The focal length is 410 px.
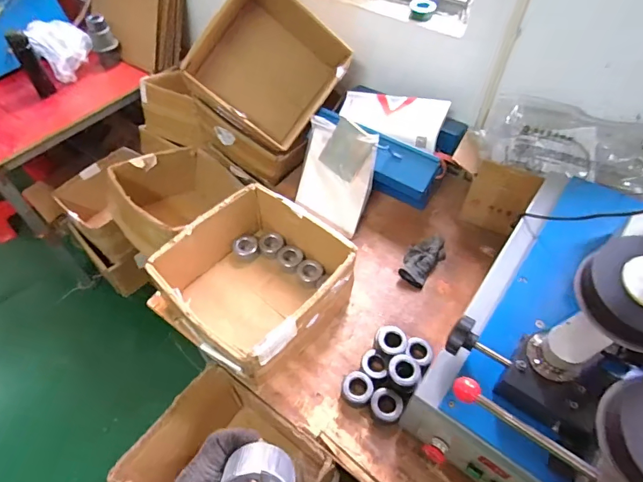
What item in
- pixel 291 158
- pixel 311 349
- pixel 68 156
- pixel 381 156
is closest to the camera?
pixel 311 349

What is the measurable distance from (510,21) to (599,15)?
6.27 inches

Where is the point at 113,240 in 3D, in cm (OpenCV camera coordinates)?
(-65.9, -0.2, 128.9)

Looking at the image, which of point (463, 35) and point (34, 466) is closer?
point (463, 35)

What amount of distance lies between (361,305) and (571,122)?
23.78 inches

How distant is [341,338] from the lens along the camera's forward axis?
92.3 centimetres

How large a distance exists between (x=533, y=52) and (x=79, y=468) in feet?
5.78

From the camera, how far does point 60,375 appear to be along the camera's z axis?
1530 millimetres

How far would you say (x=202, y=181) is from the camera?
1413mm

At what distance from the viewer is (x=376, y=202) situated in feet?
3.73

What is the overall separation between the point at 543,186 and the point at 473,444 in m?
0.52

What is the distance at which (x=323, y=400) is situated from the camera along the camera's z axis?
84.0cm

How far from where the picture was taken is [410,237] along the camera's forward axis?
3.718 feet

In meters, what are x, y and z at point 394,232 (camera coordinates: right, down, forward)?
(0.197, -0.023, 1.142)

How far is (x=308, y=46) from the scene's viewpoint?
111.7 centimetres

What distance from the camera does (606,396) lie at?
0.47 m

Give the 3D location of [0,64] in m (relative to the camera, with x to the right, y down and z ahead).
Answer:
(-1.178, -0.649, 1.484)

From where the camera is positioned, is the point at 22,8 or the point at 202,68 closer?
the point at 202,68

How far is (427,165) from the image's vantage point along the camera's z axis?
1001 millimetres

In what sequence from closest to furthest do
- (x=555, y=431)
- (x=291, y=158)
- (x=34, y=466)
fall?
(x=555, y=431) → (x=291, y=158) → (x=34, y=466)

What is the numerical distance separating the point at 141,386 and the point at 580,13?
164.8cm

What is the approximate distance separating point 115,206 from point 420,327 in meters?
0.99

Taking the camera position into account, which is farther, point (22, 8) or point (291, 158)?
point (22, 8)
